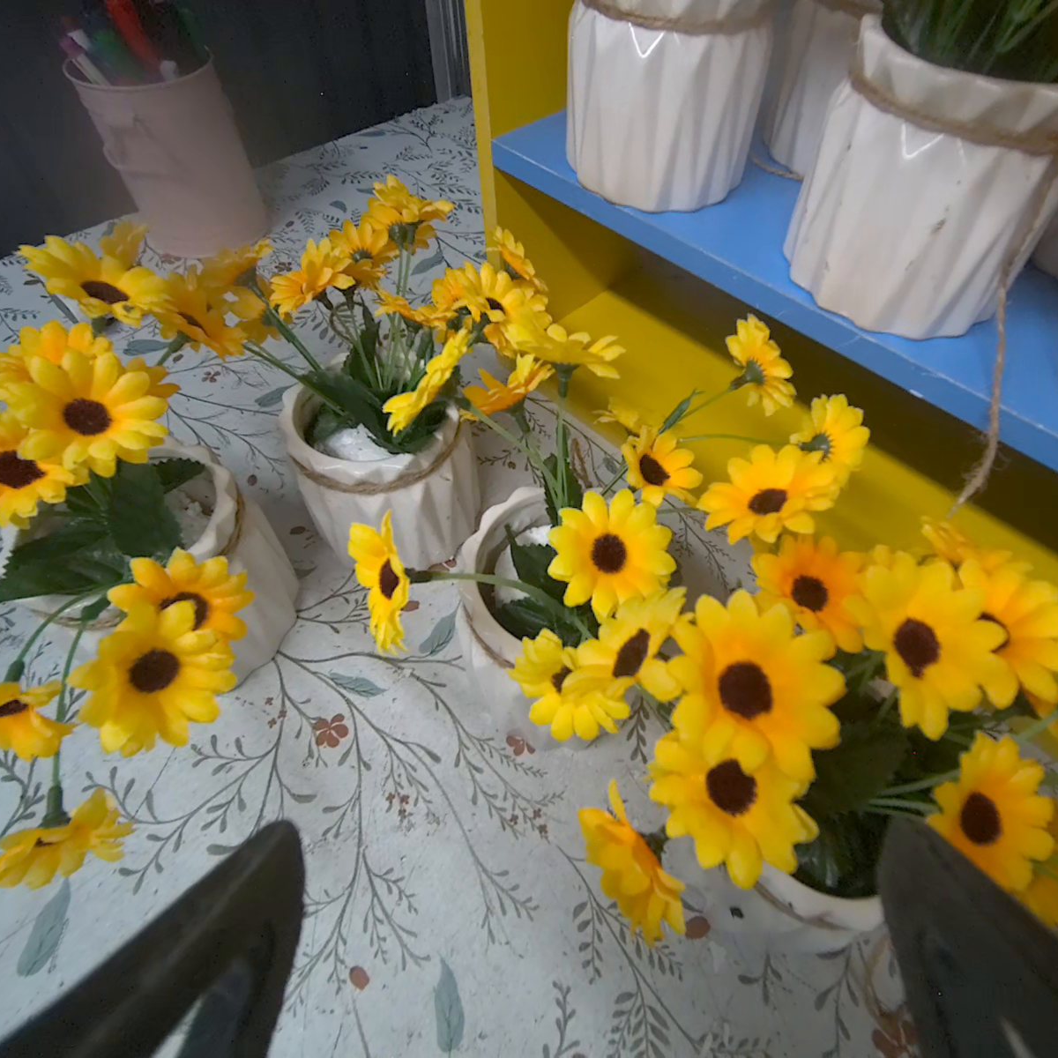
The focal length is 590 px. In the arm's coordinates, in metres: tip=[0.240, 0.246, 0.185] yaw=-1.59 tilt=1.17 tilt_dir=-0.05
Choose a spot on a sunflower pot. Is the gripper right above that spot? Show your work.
Sunflower pot: pixel (920, 214)
Where the gripper would land: (571, 977)
Offset right in the image ≈ 0.106 m
Offset up in the image ≈ 0.187 m
Image right, in the arm's axes = (cos(yaw), sin(yaw)) = (cos(-1.59), sin(-1.59)) = (-0.019, -1.000)
Image up, in the arm's axes = (-sin(yaw), cos(yaw)) = (1.000, -0.019)
Move = offset right · image right + offset up · image up = 0.106 · (-0.019, -1.000) + 0.187 · (1.000, -0.019) = (0.185, -0.110) m
New position = tip + move = (0.240, 0.246) + (0.185, -0.110) = (0.425, 0.136) m
Distance to move = √(0.185² + (-0.110)²) = 0.215 m
Lined up (within 0.02 m)? 0.215 ≥ 0.02, so no
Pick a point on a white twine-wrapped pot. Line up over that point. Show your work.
White twine-wrapped pot: pixel (426, 487)
Where the gripper would land: (571, 977)
Offset right in the image ≈ -0.079 m
Offset up in the image ≈ 0.172 m
Image right, in the arm's axes = (cos(yaw), sin(yaw)) = (cos(-1.59), sin(-1.59)) = (-0.019, -1.000)
Image up, in the arm's axes = (-sin(yaw), cos(yaw)) = (1.000, -0.019)
Move = offset right · image right + offset up · image up = -0.079 · (-0.019, -1.000) + 0.172 · (1.000, -0.019) = (0.174, 0.076) m
New position = tip + move = (0.240, 0.246) + (0.174, 0.076) = (0.414, 0.322) m
Distance to move = √(0.174² + 0.076²) = 0.190 m
Lined up before moving (within 0.02 m)? 0.190 ≥ 0.02, so no
